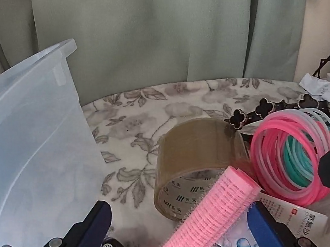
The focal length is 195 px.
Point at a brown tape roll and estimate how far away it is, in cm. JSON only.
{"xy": [194, 155], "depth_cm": 13.1}
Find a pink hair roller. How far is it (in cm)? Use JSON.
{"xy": [204, 224], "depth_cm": 10.4}
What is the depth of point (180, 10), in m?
0.244
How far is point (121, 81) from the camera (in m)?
0.337
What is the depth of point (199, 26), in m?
0.253
